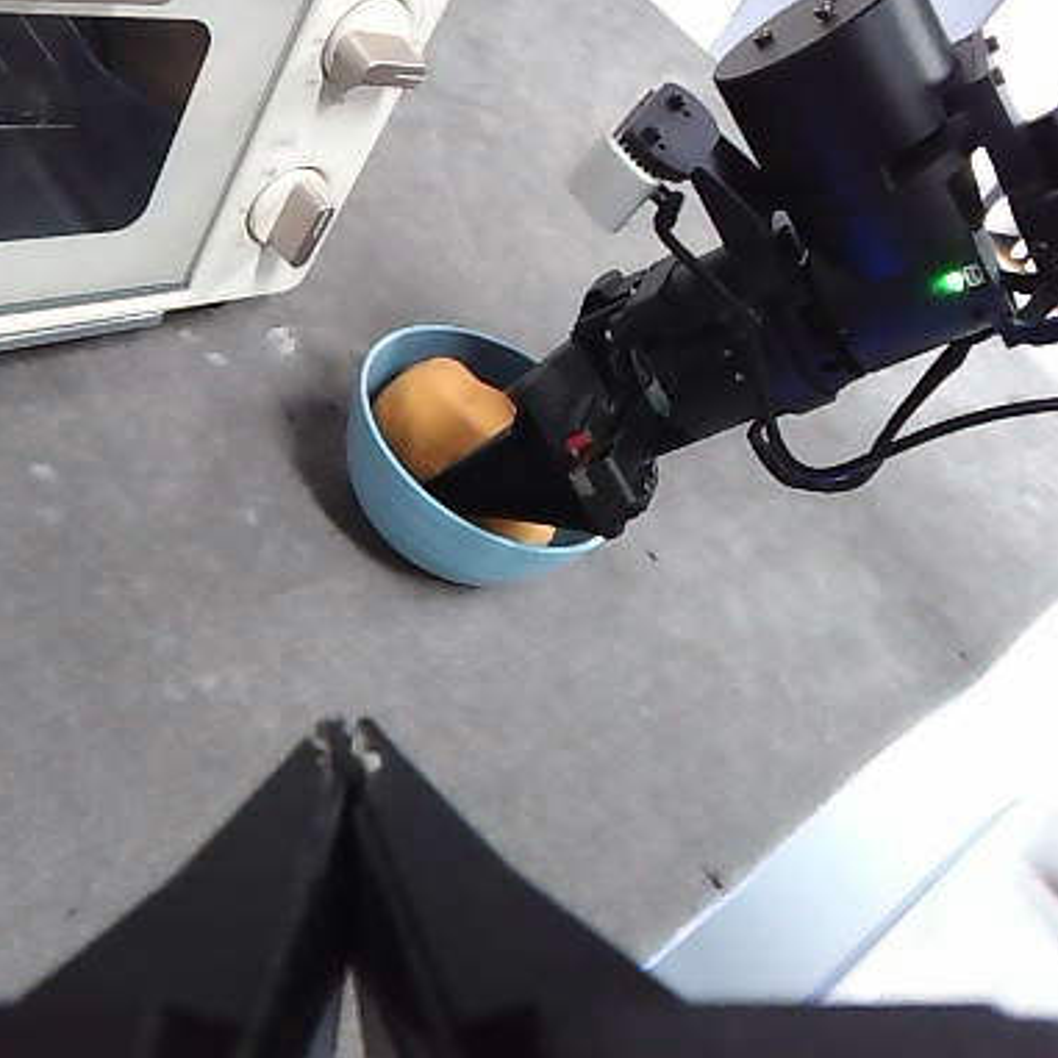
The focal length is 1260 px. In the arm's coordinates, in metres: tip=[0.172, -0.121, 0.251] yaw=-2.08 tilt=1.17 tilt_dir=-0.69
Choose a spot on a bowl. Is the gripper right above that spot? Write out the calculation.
Bowl: at (406, 520)
Spot straight below the gripper: below the image
Offset right in the image: about 0.112 m
Offset up in the image: about 0.267 m
Image right, in the arm's axes = (cos(yaw), sin(yaw)) = (cos(-2.08), sin(-2.08)) = (-0.487, -0.873)
Image up, in the arm's axes = (-sin(yaw), cos(yaw)) = (0.873, -0.487)
Move = offset right * image right + offset up * image up = 0.112 * (-0.487, -0.873) + 0.267 * (0.873, -0.487) = (0.179, -0.228) m
Target = tip + move = (0.172, -0.121) + (0.179, -0.228) = (0.351, -0.349) m
Distance to move = sqrt(0.179^2 + (-0.228)^2) = 0.290 m
Lined up (within 0.02 m)? 0.290 >= 0.02, so no
